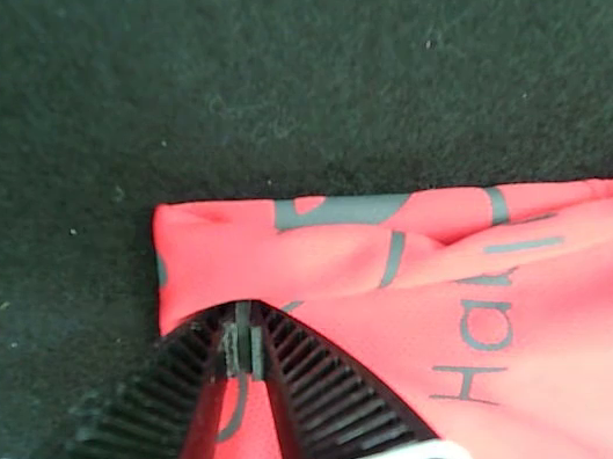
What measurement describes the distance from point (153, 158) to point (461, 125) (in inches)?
2.79

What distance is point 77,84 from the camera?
4.20 inches

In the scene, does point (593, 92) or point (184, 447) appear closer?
point (184, 447)

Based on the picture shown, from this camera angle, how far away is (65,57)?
0.343ft

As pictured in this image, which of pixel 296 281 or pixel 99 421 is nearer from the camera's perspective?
pixel 99 421

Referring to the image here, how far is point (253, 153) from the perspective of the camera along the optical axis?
4.59 inches

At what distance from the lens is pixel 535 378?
0.151 metres

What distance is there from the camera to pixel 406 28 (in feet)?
0.372

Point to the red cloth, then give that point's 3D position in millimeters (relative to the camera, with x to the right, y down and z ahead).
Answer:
(458, 303), at (41, 20, 143)

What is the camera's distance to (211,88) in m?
0.110

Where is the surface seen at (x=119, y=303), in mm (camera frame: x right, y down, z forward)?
(-44, 17, 124)

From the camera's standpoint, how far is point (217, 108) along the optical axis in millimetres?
112

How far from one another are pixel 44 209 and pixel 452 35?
0.097m

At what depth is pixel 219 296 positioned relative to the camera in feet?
0.397

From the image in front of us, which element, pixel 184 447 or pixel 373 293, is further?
pixel 373 293

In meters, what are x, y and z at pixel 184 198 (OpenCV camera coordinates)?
(-0.028, -0.007, 0.119)

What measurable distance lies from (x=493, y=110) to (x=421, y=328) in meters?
0.058

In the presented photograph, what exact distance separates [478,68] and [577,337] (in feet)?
0.263
